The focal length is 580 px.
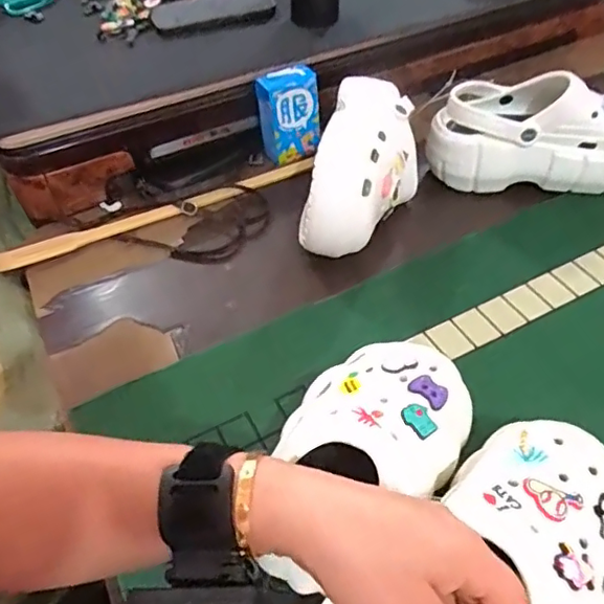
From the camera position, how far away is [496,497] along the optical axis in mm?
365

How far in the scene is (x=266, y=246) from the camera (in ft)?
2.112

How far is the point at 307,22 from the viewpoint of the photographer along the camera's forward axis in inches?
29.57

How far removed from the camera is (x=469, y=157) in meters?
0.656

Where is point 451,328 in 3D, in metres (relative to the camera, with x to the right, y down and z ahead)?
(0.141, 0.024, 0.566)

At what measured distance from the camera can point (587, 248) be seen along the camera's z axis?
629mm

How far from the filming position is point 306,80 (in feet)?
2.243

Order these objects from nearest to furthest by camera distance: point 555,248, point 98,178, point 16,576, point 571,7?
1. point 16,576
2. point 555,248
3. point 98,178
4. point 571,7

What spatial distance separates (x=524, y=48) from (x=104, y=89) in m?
0.614

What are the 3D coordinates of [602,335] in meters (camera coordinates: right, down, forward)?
(0.273, 0.030, 0.552)

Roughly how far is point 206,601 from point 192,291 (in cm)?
39.0

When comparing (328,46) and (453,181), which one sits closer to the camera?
(453,181)

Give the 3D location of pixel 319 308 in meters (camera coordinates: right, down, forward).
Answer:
(0.017, 0.006, 0.577)

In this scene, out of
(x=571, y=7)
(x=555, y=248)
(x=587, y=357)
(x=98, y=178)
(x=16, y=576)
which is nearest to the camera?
(x=16, y=576)

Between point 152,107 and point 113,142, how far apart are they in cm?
6.2

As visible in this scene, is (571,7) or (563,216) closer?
(563,216)

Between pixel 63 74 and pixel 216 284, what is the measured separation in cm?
35.1

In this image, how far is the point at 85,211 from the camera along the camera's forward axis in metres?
0.709

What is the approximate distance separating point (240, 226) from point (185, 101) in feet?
0.563

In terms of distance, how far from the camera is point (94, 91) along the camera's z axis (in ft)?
2.424

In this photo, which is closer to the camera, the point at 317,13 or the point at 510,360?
the point at 510,360

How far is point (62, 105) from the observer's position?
73.3 cm

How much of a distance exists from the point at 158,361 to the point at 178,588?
297 mm
